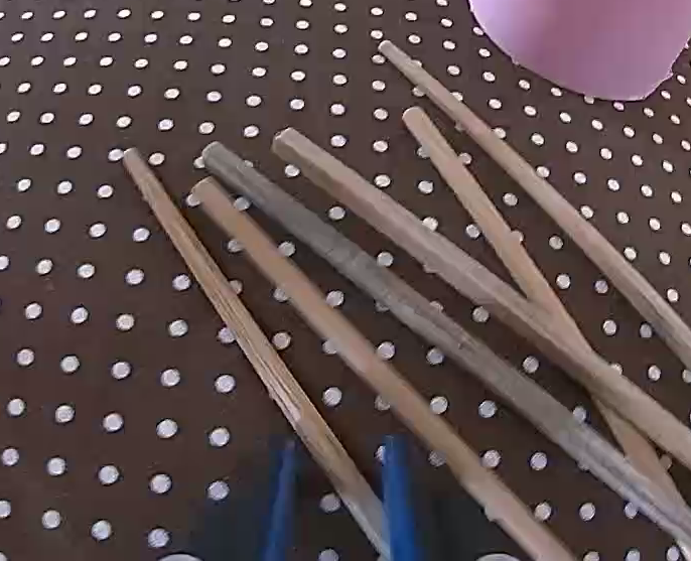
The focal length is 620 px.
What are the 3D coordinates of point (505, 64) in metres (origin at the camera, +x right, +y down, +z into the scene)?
(0.052, -0.070, 0.190)

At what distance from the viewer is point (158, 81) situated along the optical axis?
0.558ft

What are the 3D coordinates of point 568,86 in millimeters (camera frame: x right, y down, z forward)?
(73, -64, 188)

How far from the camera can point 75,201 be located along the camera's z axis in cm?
14.9

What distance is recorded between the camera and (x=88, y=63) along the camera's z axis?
0.559ft

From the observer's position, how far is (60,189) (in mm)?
151

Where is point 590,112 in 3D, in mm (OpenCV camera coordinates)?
(78, -54, 185)

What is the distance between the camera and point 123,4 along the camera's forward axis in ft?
0.60

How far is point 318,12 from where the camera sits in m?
0.19

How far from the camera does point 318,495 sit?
4.82 inches

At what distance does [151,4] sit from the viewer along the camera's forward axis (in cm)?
18.5

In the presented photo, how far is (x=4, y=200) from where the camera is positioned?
147 millimetres
